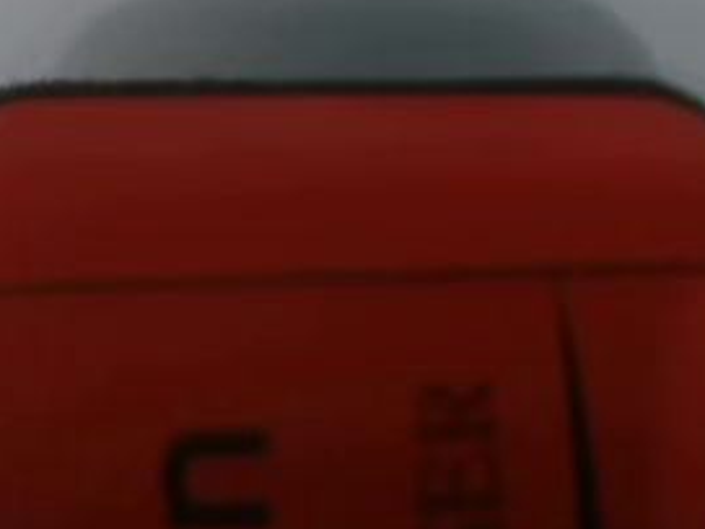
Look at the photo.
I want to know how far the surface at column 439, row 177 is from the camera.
~85 millimetres.
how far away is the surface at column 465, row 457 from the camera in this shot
~86 millimetres.
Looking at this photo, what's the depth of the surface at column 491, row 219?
~84 millimetres.
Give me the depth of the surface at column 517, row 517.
~87 millimetres.
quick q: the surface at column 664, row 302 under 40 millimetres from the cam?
No.
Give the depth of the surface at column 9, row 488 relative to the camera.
~84 millimetres.
